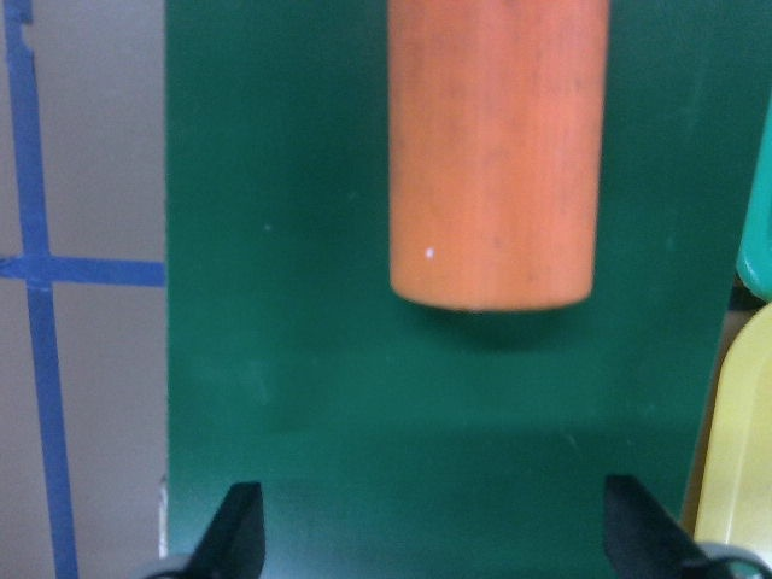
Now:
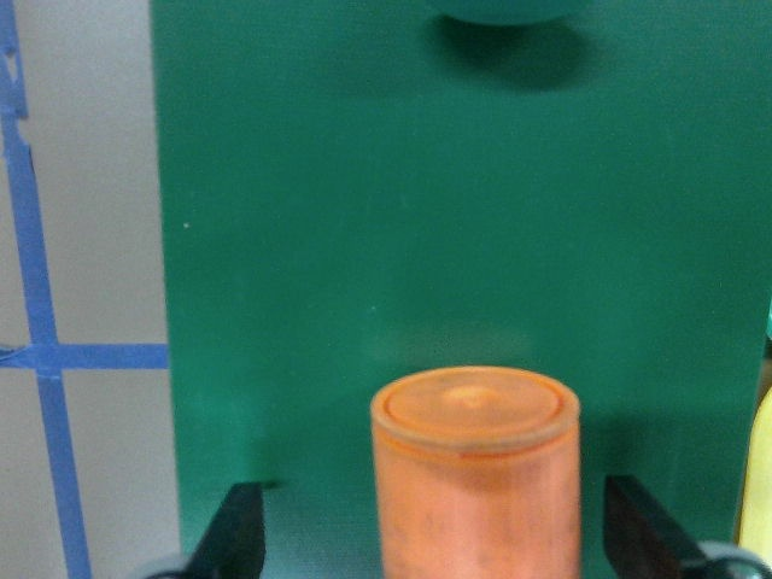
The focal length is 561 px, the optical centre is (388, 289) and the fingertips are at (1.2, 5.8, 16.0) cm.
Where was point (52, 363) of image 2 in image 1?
[43, 275]
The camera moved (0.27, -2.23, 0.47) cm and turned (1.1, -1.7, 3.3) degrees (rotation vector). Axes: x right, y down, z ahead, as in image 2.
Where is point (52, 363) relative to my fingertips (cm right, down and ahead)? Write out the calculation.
Match in image 1: (43, 275)
Lens distortion: small
With the camera's turn undone = (43, 275) rotated by (-1.1, 1.7, -3.3) degrees = (66, 305)
Parallax in y = 305 - 363 = -58 px
Pixels from centre = 305 - 289 = 16 px
Depth = (focal length * move down - pixels from centre * move ahead) / parallax = (561 * (-2.23) - 16 * 0.47) / (-58) = (-1251.03 - 7.52) / (-58) = -1258.55 / (-58) = 21.7 cm
Right of the camera = (x - centre x) * depth / focal length = (52 - 388) * 21.7 / 561 = -13.0 cm
Down from the camera = (y - centre y) * depth / focal length = (363 - 289) * 21.7 / 561 = 2.9 cm
From the fingertips = (right, down, depth) - fingertips = (-13.0, 2.9, 21.7) - (1.2, 5.8, 16.0) = (-14.2, -2.9, 5.7) cm
Between the fingers? no
